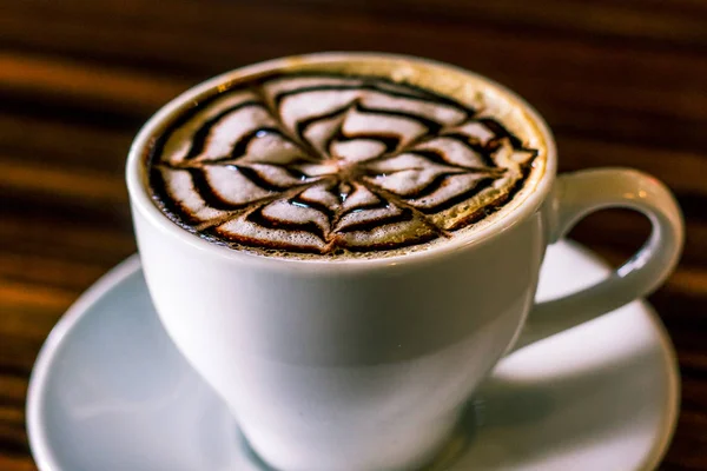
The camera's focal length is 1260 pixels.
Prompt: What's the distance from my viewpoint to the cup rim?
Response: 238 mm

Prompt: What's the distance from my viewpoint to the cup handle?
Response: 285 mm

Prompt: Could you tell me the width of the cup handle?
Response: 30 mm

